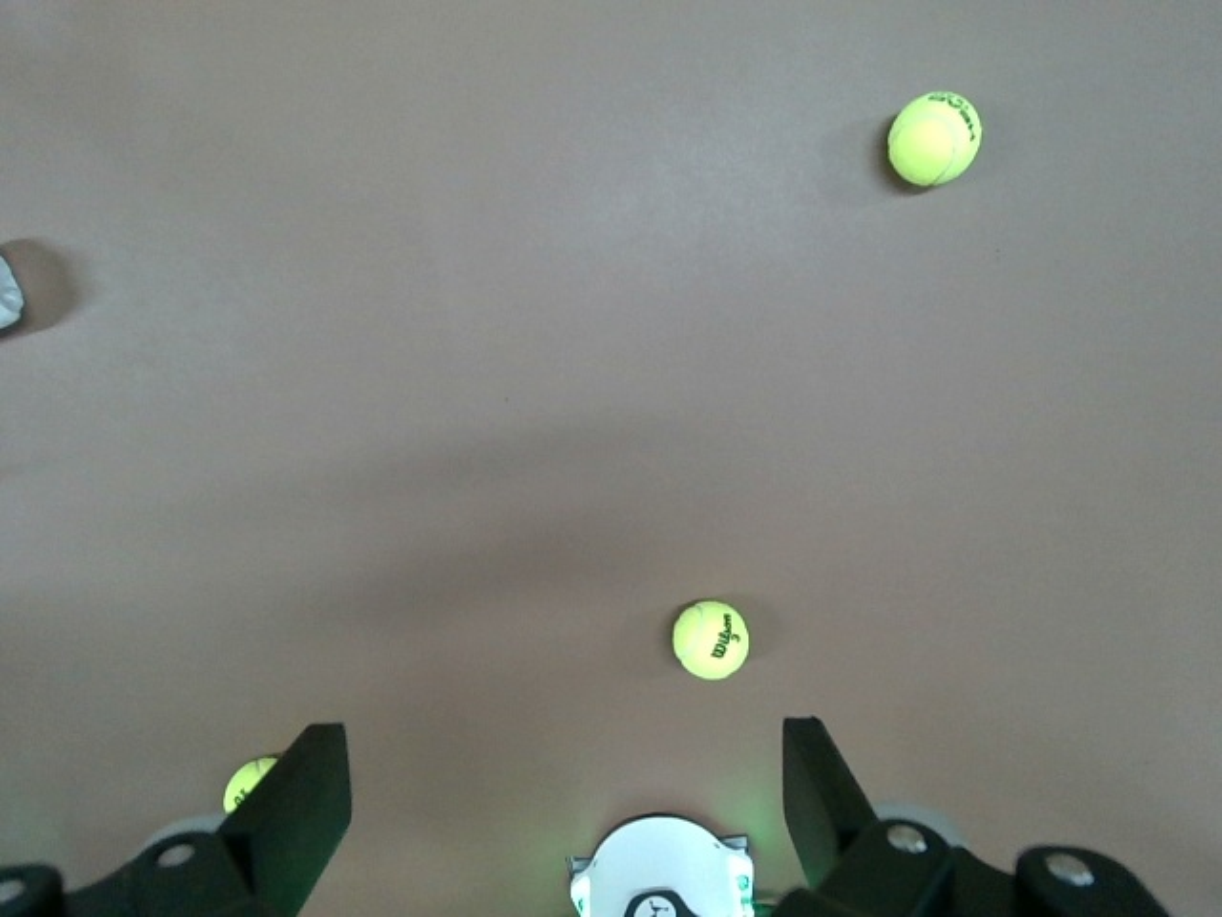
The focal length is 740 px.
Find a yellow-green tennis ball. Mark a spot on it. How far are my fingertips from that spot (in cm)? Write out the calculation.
Where the fingertips would meet: pixel (567, 730), depth ≈ 16.4 cm
Yellow-green tennis ball: pixel (936, 134), depth ≈ 54.6 cm
Forward = object depth - fingertip depth = 54.6 - 16.4 = 38.2 cm
Right of the fingertips ≈ 25.0 cm
Down from the fingertips ≈ -30.3 cm
Total distance = √(forward² + right² + down²) = √(38.2² + 25.0² + (-30.3)²) = 54.8 cm
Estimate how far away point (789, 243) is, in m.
0.616
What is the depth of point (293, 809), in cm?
12.3
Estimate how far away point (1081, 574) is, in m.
0.678
